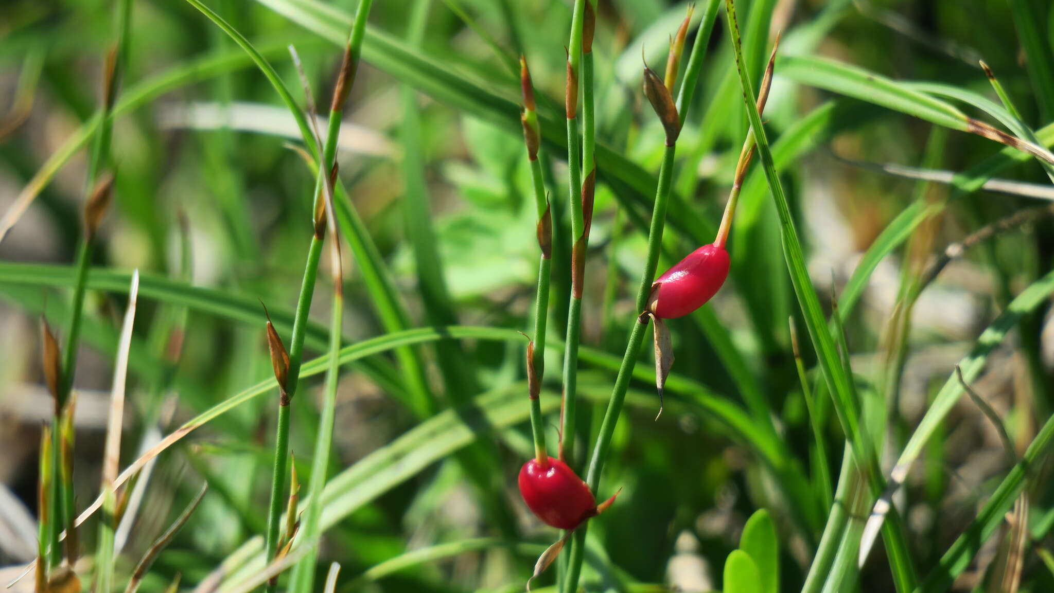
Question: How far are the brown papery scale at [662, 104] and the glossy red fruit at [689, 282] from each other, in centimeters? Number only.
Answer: 1.9

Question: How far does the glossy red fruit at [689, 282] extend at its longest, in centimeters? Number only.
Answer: 1.0

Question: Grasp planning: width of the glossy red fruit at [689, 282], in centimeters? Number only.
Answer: 0.5

